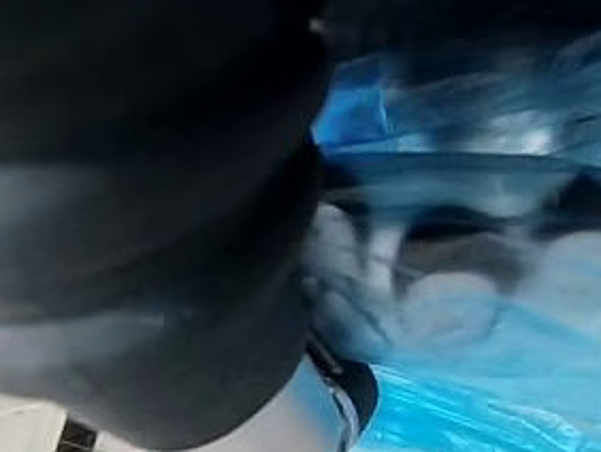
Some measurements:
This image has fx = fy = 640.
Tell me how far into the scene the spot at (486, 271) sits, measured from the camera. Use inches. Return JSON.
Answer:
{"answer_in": 3.7}
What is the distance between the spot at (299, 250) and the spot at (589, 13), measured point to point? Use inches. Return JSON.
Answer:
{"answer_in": 1.6}
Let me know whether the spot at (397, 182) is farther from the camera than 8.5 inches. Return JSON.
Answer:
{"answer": false}
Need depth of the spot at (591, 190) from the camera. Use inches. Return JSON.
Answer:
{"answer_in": 3.7}
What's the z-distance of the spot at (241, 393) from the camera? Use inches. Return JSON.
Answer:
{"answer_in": 3.0}
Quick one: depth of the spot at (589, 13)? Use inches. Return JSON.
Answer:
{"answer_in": 2.7}
